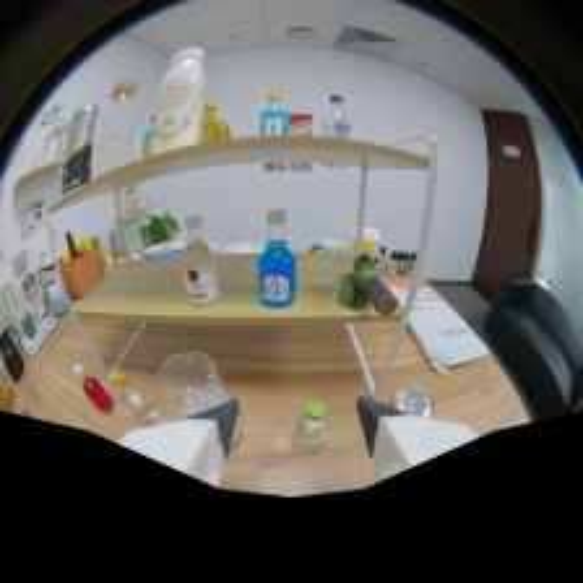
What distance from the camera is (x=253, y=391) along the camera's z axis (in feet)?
1.069

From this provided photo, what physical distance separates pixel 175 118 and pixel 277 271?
189 mm

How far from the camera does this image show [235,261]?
0.368 m

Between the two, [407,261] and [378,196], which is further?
[378,196]

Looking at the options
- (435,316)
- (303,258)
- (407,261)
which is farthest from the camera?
(407,261)

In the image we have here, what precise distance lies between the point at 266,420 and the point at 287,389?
65 millimetres

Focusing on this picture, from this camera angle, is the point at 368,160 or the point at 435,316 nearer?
the point at 368,160

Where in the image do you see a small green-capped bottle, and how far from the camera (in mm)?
(311, 428), 199 mm

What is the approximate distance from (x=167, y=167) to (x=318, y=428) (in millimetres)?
329

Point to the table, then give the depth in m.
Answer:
(261, 448), 0.241 m

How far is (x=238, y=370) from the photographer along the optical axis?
1.192ft

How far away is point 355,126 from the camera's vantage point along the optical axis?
1535mm

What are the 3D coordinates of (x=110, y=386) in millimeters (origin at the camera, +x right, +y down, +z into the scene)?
(-334, 173, 288)

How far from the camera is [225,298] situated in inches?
10.33

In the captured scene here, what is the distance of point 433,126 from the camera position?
144.7cm

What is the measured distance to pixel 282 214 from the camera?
0.210 metres

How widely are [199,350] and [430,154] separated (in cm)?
46.2

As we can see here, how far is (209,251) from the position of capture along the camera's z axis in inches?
8.91

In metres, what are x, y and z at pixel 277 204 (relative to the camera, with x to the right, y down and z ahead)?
(-0.126, -0.776, 1.880)
